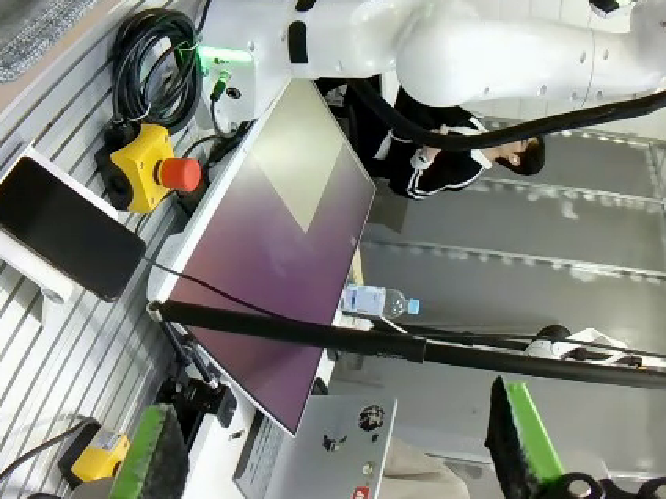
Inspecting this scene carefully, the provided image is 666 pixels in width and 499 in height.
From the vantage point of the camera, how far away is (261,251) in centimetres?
83.9

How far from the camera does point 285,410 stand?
0.86 metres

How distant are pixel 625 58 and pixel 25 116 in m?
0.63

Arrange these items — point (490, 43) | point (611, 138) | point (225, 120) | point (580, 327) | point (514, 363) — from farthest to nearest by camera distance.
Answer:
point (611, 138)
point (580, 327)
point (225, 120)
point (490, 43)
point (514, 363)

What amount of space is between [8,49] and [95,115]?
15.85 inches

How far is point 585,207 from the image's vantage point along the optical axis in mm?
3259

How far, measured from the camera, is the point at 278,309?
2.826ft

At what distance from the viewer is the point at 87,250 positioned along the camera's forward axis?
473 millimetres

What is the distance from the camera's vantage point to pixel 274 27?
2.292 ft

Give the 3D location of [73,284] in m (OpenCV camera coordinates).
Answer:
(-0.226, 0.030, 0.457)

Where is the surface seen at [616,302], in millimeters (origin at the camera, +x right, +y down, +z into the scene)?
(1558, 283, 2843)

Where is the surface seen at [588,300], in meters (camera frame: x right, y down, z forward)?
(1.392, 0.273, 2.873)

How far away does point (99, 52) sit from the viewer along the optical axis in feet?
1.84

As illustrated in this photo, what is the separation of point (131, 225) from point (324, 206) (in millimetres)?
438

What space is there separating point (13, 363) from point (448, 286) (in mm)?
2683

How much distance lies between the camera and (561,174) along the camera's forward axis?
344.0cm

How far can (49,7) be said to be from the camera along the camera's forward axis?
0.22 m

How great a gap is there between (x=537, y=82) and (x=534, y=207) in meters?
2.85

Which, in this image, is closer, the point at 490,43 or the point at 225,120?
the point at 490,43

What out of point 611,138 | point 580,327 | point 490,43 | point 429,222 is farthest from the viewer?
point 611,138

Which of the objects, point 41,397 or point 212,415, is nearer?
point 41,397

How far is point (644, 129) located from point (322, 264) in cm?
343.1

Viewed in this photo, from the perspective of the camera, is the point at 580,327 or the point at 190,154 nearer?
the point at 190,154
